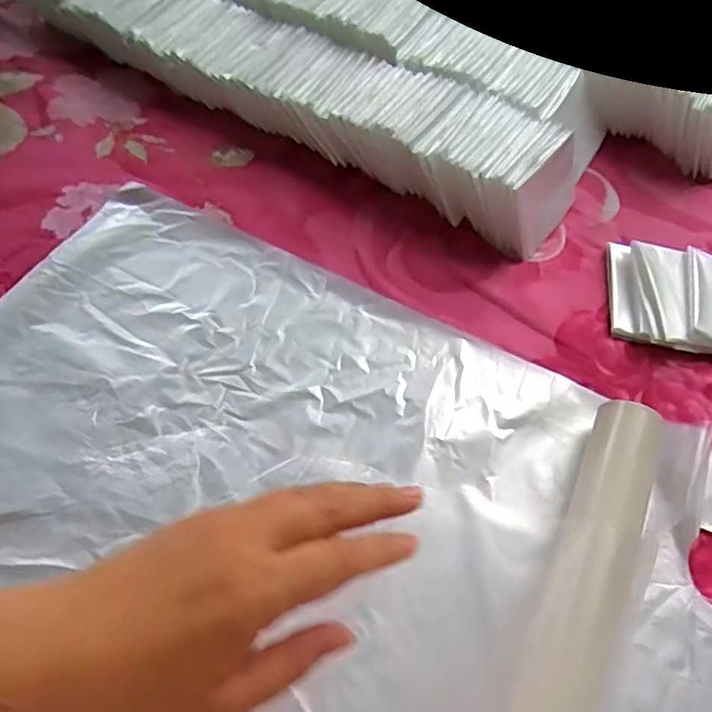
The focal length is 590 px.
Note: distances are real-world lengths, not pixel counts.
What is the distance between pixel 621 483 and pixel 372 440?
14.6 cm

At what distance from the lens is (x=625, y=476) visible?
0.33 meters

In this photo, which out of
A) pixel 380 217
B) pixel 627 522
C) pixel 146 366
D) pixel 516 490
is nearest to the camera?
pixel 627 522

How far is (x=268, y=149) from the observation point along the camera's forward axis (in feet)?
1.63

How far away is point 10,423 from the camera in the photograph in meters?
0.37

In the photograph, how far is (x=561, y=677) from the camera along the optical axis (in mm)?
281

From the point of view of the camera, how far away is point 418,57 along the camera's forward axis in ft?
1.60

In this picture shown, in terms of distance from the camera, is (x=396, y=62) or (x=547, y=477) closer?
(x=547, y=477)

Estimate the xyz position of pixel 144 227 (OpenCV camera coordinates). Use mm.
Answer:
(-156, -96, 448)

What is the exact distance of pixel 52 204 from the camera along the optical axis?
1.492ft

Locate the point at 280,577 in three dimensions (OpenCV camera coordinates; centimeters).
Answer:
(-2.6, 7.7, 20.7)

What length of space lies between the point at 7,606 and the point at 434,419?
0.789 feet

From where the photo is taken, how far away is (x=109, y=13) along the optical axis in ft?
1.69

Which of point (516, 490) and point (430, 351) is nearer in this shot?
point (516, 490)

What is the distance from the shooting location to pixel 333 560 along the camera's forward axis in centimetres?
21.7

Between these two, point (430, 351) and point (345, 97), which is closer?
point (430, 351)

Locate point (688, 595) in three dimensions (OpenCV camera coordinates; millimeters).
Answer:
(186, 134, 322)

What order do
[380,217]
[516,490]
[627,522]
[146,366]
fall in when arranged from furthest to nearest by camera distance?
[380,217], [146,366], [516,490], [627,522]

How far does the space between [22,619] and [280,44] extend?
18.14 inches

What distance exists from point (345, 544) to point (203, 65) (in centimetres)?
42.2

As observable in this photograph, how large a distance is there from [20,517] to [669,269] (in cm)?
44.7

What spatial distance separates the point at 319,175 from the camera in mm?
483

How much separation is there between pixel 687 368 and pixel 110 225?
42.4 centimetres
